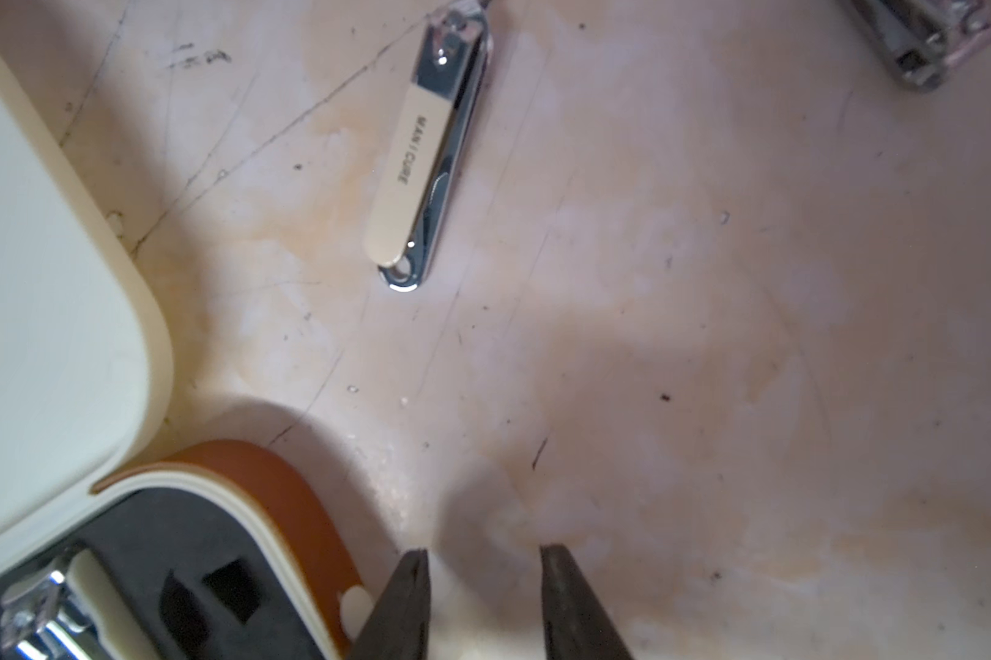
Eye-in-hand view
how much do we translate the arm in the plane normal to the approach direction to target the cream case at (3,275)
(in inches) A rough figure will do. About 5 inches to the left and 2 inches up.
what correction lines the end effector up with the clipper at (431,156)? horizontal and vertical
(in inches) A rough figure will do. Correction is 0 inches to the left and 3 inches up.
